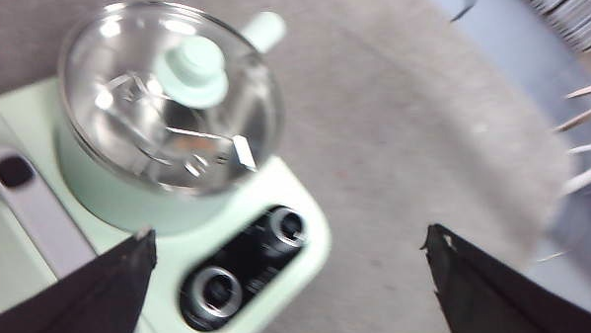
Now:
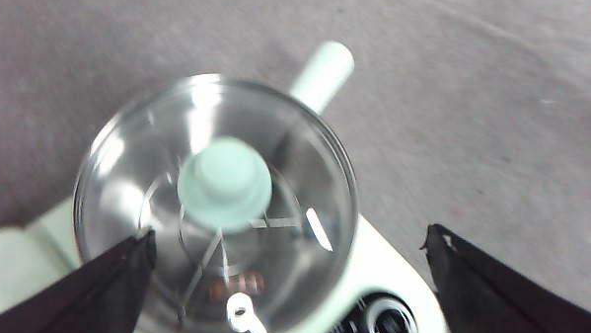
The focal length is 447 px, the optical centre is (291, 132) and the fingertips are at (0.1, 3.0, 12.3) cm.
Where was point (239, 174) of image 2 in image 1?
[210, 63]
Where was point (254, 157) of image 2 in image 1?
[221, 57]
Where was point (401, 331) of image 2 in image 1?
[298, 228]
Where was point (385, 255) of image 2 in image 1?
[289, 182]
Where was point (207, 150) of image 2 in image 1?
[190, 40]
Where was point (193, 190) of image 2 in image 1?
[168, 71]
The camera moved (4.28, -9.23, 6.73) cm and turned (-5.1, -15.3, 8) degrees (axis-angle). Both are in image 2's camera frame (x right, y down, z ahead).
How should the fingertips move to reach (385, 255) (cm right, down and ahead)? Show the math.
Same point in image 1: (289, 182)
Lens distortion: small
Corrected for the turn = (289, 182) rotated by (5.1, 15.3, -8) degrees = (415, 134)
Disparity in y = 134 - 255 = -121 px
Pixels from centre = 134 - 132 = 2 px
Depth = (focal length × move down - pixels from centre × move ahead) / disparity = (447 × (-9.23) - 2 × 6.73) / (-121) = (-4125.81 - 13.46) / (-121) = -4139.27 / (-121) = 34.2 cm
Right of the camera = (x - centre x) × depth / focal length = (385 - 291) × 34.2 / 447 = 7.2 cm
Down from the camera = (y - centre y) × depth / focal length = (255 - 132) × 34.2 / 447 = 9.4 cm
Offset = (right, down, depth) - fingertips = (7.2, 9.4, 34.2) - (0.1, 3.0, 12.3) = (7.1, 6.4, 21.9) cm
Would the fingertips close on that exact spot? no
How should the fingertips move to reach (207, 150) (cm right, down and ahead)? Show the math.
Same point in image 1: (190, 40)
Lens distortion: small
Corrected for the turn = (190, 40) rotated by (5.1, 15.3, -8) degrees = (295, 7)
Disparity in y = 7 - 150 = -143 px
Pixels from centre = 7 - 132 = -125 px
Depth = (focal length × move down - pixels from centre × move ahead) / disparity = (447 × (-9.23) - (-125) × 6.73) / (-143) = (-4125.81 - (-841.25)) / (-143) = -3284.56 / (-143) = 23.0 cm
Right of the camera = (x - centre x) × depth / focal length = (207 - 291) × 23.0 / 447 = -4.3 cm
Down from the camera = (y - centre y) × depth / focal length = (150 - 132) × 23.0 / 447 = 0.9 cm
Offset = (right, down, depth) - fingertips = (-4.3, 0.9, 23.0) - (0.1, 3.0, 12.3) = (-4.4, -2.1, 10.7) cm
Would the fingertips close on that exact spot? no
